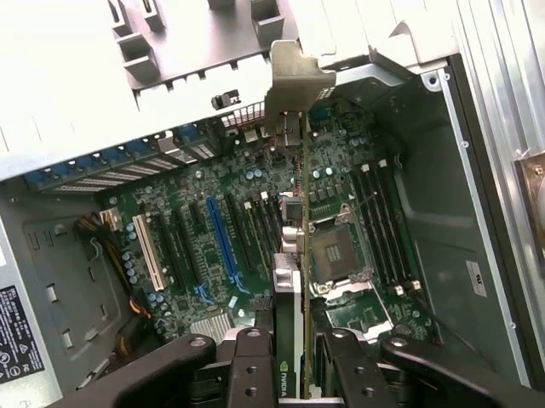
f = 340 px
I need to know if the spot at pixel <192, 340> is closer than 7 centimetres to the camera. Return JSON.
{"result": false}
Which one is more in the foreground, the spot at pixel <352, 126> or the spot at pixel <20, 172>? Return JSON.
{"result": "spot at pixel <20, 172>"}
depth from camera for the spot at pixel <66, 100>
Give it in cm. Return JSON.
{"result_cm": 38.7}
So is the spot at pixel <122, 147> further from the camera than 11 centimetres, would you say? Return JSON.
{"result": true}
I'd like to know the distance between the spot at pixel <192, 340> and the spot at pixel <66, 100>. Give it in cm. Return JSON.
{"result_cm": 39.3}
